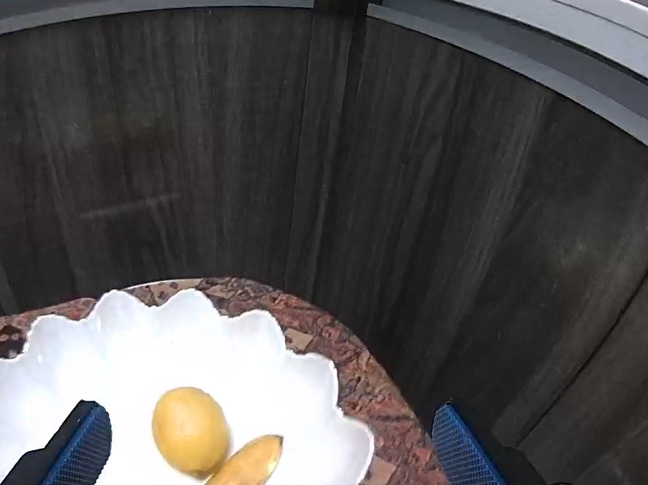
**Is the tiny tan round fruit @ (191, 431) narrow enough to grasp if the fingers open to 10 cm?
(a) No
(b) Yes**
(b)

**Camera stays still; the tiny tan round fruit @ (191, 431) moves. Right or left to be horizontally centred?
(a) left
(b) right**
(b)

